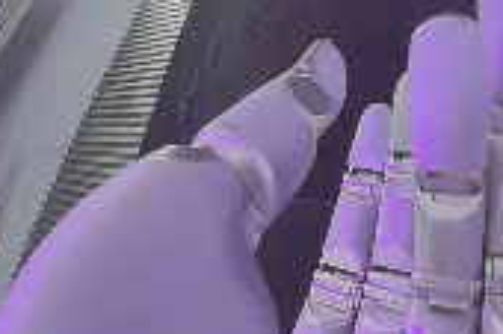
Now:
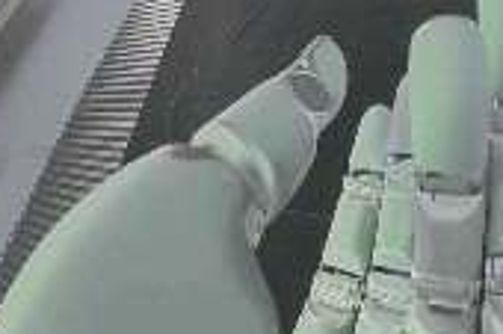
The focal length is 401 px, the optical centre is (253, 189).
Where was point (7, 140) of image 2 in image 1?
[23, 141]
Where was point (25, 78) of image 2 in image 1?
[38, 79]
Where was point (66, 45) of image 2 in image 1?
[79, 44]
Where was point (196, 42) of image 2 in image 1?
[209, 34]
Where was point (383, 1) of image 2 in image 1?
out of view
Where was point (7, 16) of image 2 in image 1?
[19, 18]
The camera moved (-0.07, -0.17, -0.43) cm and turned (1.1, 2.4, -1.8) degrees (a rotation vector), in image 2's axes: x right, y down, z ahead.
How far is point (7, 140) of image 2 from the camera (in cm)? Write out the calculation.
Same point in image 1: (23, 141)
Lens distortion: too large to triangulate
Estimated depth ≈ 152.0 cm
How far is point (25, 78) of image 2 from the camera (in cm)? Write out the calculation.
Same point in image 1: (38, 79)
Lens distortion: too large to triangulate
Estimated depth ≈ 162.7 cm
